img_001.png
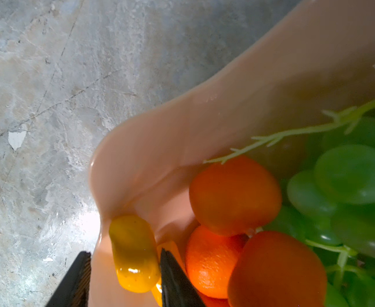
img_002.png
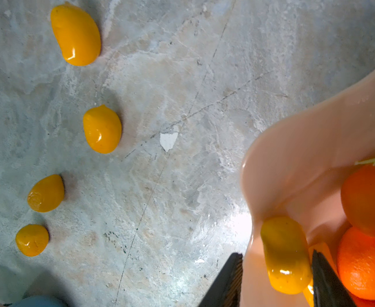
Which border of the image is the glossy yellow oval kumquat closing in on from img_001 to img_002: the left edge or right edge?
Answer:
right edge
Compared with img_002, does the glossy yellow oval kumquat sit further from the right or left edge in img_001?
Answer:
right
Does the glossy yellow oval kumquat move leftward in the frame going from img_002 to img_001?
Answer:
yes
